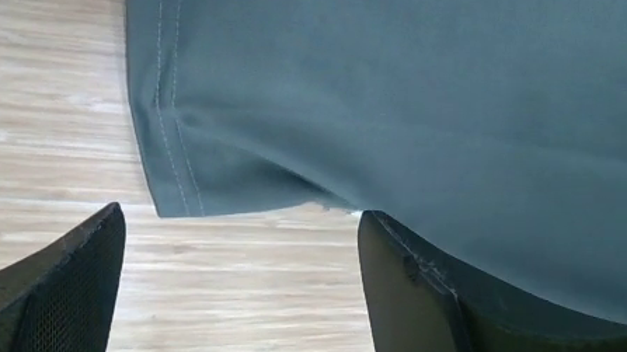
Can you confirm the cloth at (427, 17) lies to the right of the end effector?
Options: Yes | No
Yes
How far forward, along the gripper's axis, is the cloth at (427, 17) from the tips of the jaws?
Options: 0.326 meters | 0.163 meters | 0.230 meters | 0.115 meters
0.115 meters
